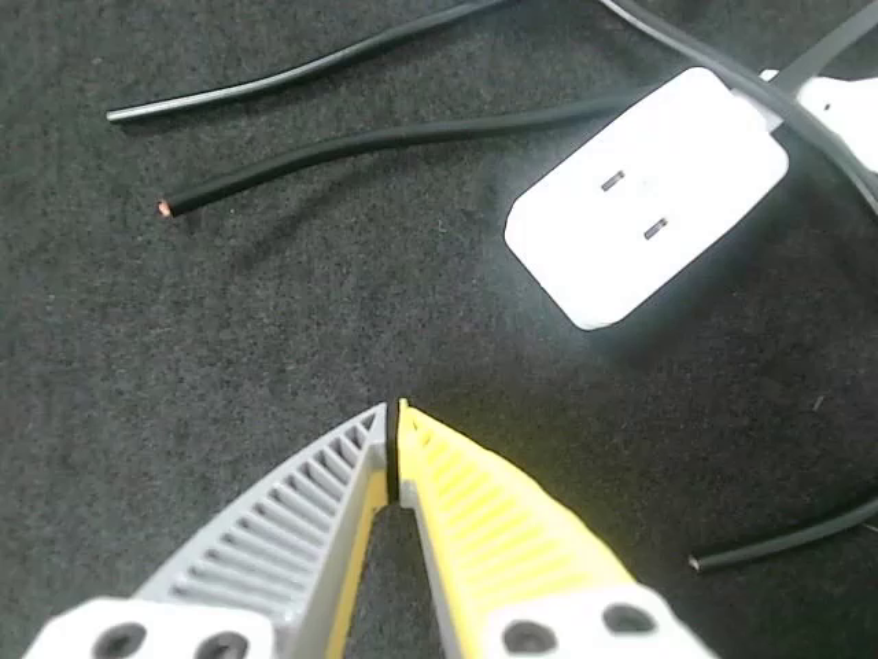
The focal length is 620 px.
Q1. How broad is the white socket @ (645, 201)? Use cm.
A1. 2.9cm

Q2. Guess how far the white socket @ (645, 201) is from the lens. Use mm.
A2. 116mm

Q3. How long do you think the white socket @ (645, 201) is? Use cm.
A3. 5.5cm

